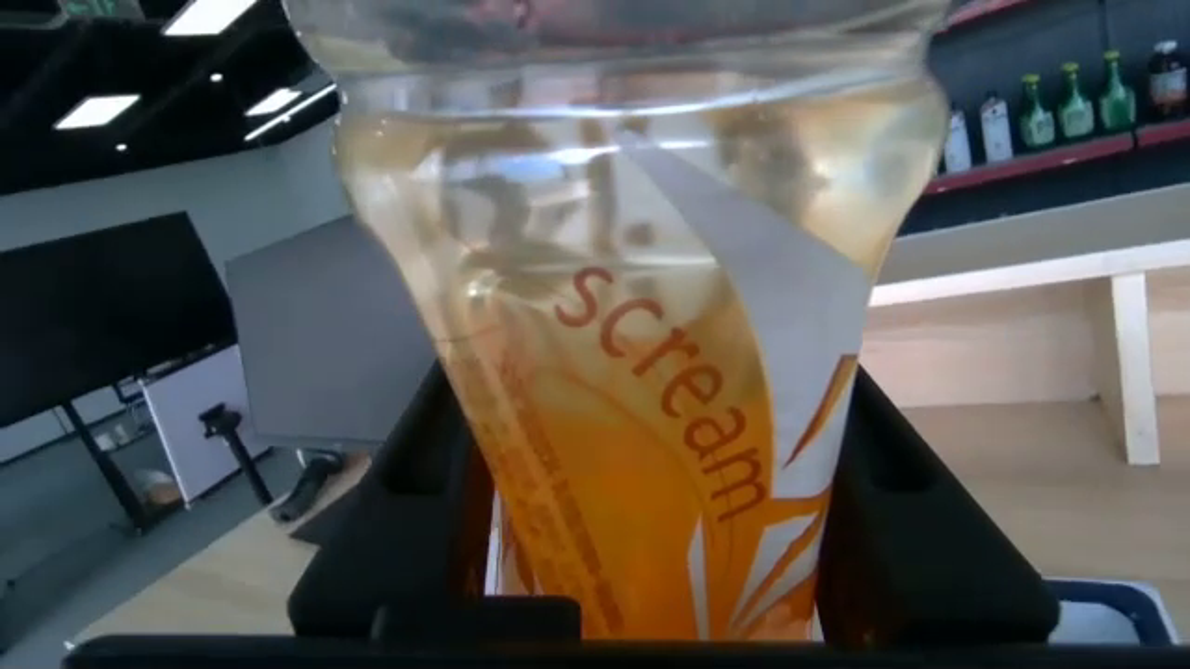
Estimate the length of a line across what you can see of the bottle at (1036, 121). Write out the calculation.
Real size ≈ 21.1 cm
Endpoints: (1036, 75), (1036, 147)
Size in pixels = 147 - 75 = 72 px
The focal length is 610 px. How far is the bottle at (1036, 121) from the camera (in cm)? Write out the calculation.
Depth = focal length * real size / size in pixels = 610 * 21.1 / 72 = 178.8 cm
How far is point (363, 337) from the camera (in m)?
0.692
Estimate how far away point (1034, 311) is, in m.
0.525
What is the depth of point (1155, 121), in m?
1.553
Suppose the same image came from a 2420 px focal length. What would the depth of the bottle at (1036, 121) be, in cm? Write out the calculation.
Depth = focal length * real size / size in pixels = 2420 * 21.1 / 72 = 709.2 cm
